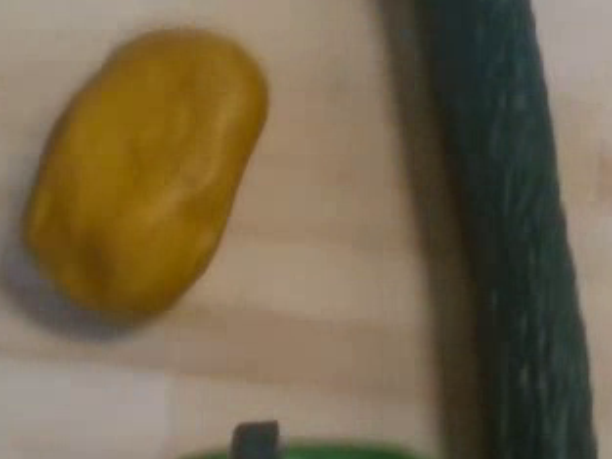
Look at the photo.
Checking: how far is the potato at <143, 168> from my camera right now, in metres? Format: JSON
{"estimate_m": 0.334}

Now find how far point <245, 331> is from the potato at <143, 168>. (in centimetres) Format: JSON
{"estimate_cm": 6.7}

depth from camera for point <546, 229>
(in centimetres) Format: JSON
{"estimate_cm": 35.9}

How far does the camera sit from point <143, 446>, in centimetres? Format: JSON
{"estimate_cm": 35.5}

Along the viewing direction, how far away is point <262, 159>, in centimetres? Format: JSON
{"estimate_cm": 38.9}

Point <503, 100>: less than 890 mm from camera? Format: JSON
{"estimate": true}

